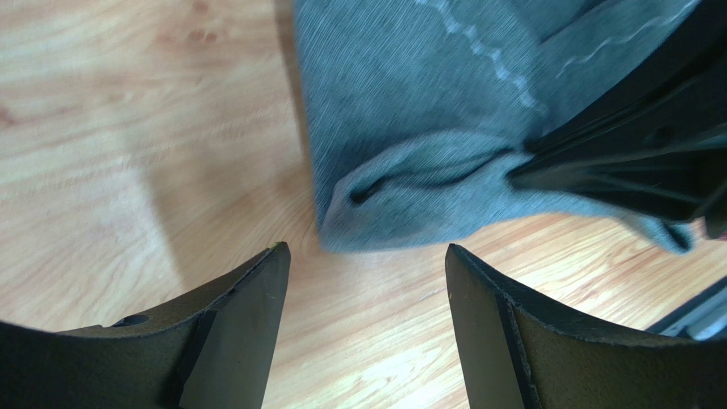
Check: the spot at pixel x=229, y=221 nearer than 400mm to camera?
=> yes
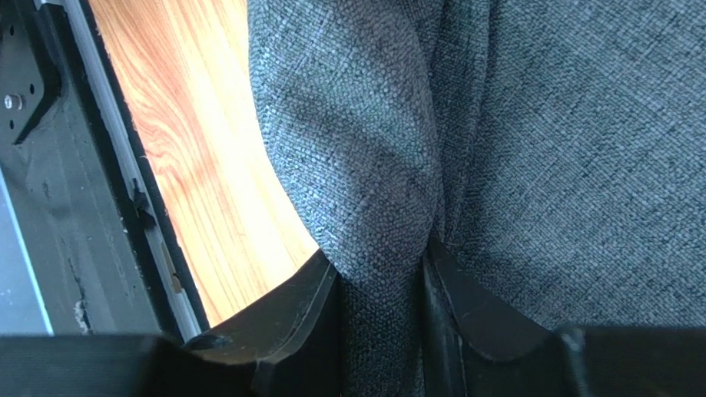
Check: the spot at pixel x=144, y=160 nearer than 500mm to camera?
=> yes
